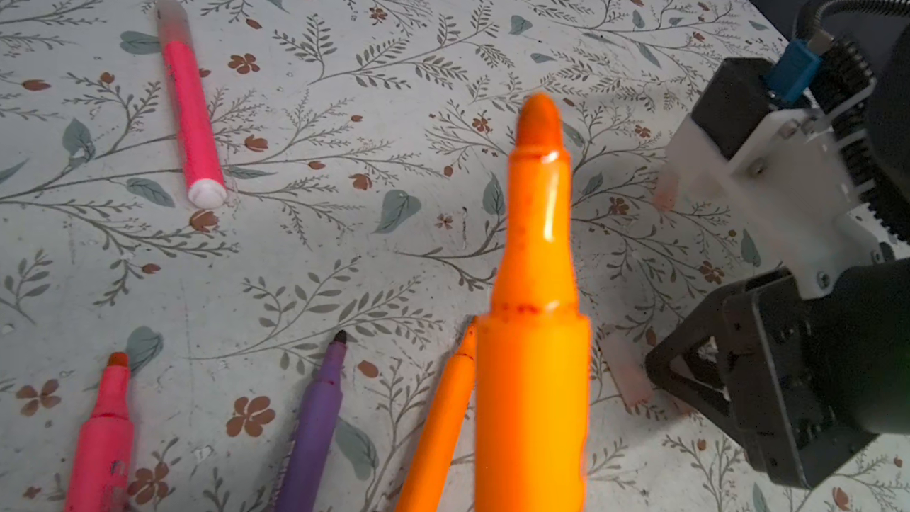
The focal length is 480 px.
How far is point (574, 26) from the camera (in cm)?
42.7
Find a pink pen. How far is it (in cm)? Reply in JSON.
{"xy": [206, 191], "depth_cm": 21.8}
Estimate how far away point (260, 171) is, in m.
0.246
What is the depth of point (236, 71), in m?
0.274
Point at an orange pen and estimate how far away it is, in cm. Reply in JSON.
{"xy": [532, 333], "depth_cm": 5.7}
